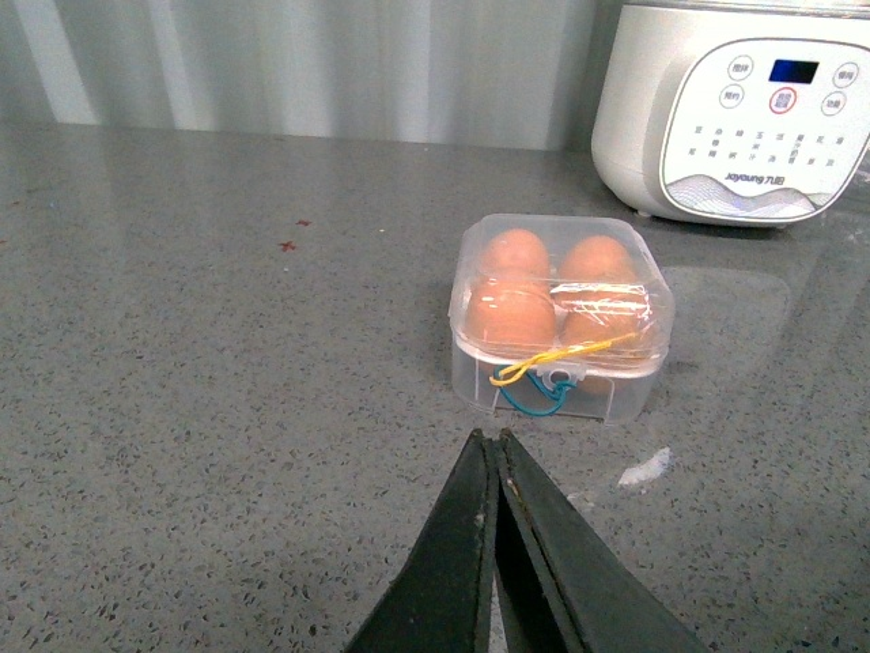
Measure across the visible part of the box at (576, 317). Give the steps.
Real span ≈ 9.9 cm
Endpoints: (451, 305), (670, 326)
Apparent span = sqrt((670 - 451)^2 + (326 - 305)^2) = 220 px
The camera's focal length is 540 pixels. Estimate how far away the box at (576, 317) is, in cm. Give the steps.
Distance from the camera = focal length * real span / apparent span = 540 * 9.9 / 220 = 24.3 cm
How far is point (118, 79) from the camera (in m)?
0.68
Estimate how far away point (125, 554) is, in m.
0.19
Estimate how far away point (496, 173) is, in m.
0.60
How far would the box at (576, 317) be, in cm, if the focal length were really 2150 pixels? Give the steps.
Distance from the camera = focal length * real span / apparent span = 2150 * 9.9 / 220 = 96.8 cm
